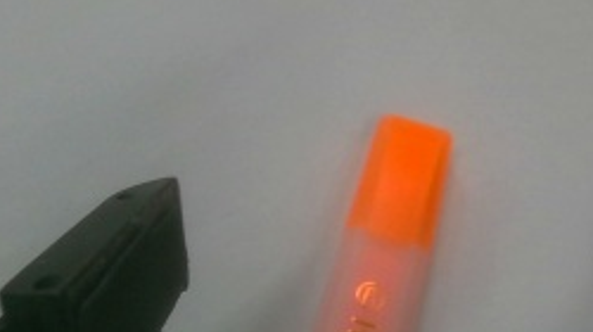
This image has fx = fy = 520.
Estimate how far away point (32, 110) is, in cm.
16.8
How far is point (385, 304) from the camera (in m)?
0.131
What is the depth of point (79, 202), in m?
0.155
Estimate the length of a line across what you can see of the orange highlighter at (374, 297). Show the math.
Real size: about 2.5 cm
Endpoints: (330, 283), (418, 311)
Size in pixels = sqrt((418 - 330)^2 + (311 - 283)^2) = 92 px
